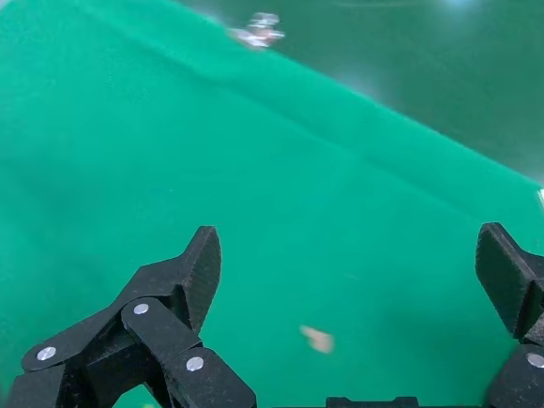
What's the distance from my viewpoint to the point at [98, 144]?
=> Around 66.9 cm
quick q: the point at [254, 133] under 32 cm from the cam? (yes/no)
=> No
Which is closer to the camera if you compare the point at [367, 26] and the point at [405, 209]?
=> The point at [405, 209]
